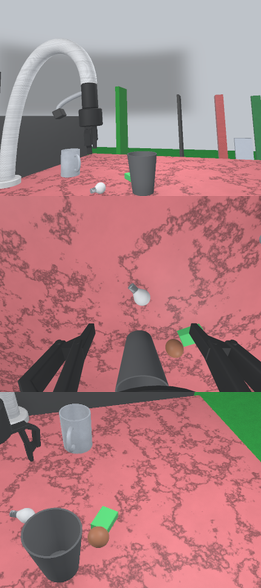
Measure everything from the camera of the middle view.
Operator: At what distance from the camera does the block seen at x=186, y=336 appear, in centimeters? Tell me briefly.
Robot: The block seen at x=186, y=336 has a depth from the camera of 27 centimeters.
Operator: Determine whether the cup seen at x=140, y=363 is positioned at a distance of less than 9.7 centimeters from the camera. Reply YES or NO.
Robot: NO
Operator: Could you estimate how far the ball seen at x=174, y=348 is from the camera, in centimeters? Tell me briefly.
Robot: From the lens, the ball seen at x=174, y=348 is about 27 centimeters away.
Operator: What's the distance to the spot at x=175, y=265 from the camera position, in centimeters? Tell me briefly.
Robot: The spot at x=175, y=265 appears at a camera distance of 22 centimeters.
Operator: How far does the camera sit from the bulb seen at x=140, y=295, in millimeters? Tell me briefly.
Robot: The bulb seen at x=140, y=295 sits 218 millimeters from the camera.
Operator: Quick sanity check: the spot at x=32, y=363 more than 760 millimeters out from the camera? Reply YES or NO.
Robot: NO
